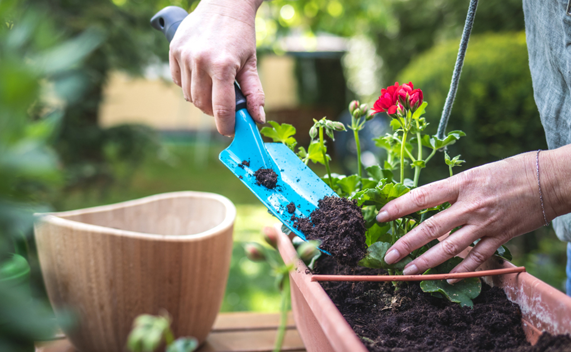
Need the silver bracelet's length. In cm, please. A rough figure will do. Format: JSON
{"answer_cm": 6}
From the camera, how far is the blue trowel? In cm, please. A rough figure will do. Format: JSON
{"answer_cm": 48}
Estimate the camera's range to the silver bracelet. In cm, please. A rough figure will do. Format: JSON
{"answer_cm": 36}
